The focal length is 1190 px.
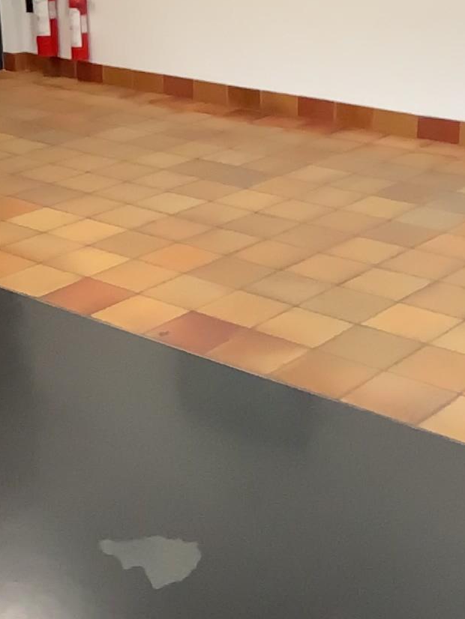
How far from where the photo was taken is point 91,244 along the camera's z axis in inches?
179

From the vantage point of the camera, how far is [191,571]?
2.59 metres

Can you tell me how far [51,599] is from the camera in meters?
2.49

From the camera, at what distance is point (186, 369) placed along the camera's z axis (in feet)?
11.7

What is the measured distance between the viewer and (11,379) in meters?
3.47

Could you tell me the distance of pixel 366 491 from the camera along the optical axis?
291 cm

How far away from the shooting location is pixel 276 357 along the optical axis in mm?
3645
